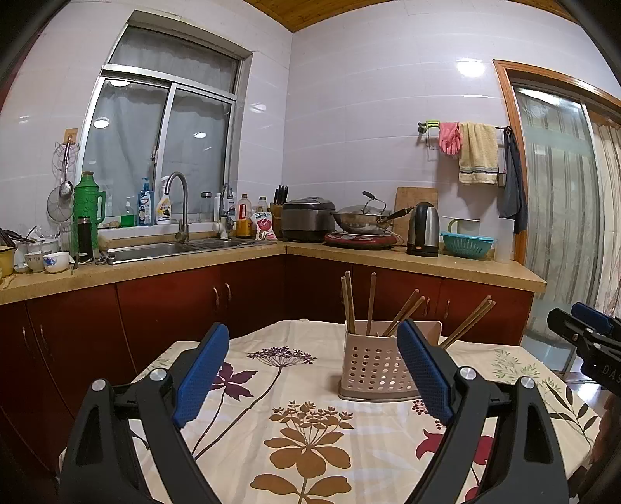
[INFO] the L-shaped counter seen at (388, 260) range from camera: 85.8 centimetres
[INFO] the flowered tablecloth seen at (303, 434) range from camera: 30.5 centimetres
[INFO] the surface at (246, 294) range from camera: 98.3 centimetres
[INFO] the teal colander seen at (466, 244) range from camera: 92.0 centimetres
